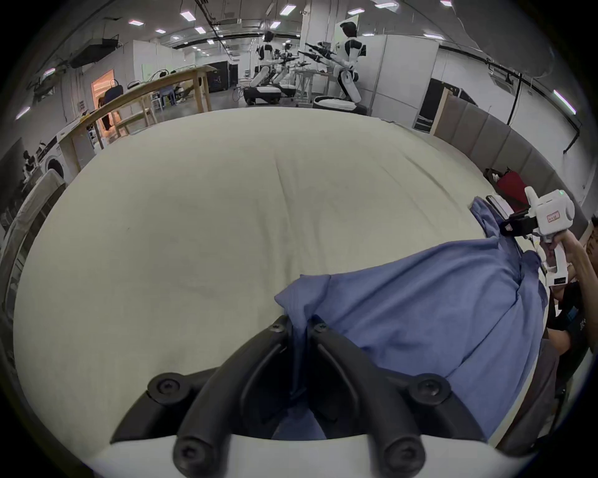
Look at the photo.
The photo places the spot at pixel <308, 128> at a depth of 0.415m.
The distance from the camera to the spot at pixel <383, 153> comes out to 0.366m.
The camera sees the spot at pixel <206, 263> at a depth of 0.147m.
The depth of the spot at pixel <197, 241> exceeds that of the spot at pixel <353, 304> by 0.024m.
Along the camera's viewing axis, the spot at pixel <219, 195> is 0.207m out.
The camera sees the spot at pixel <287, 97> at a depth of 3.339m.
